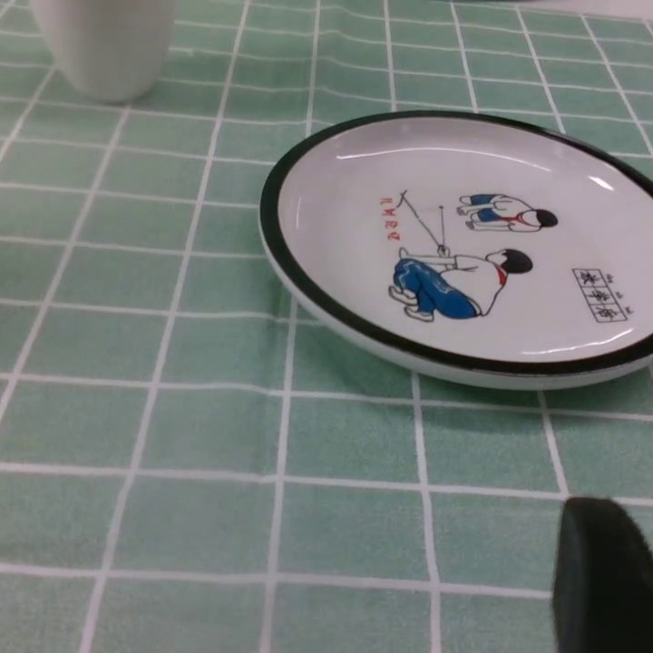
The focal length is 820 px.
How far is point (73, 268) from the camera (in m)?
0.34
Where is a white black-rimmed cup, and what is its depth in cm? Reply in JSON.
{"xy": [101, 45], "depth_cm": 40.7}
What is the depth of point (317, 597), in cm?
24.3
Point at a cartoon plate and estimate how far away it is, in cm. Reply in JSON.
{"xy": [482, 245], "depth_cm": 37.3}
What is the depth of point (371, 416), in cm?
29.7
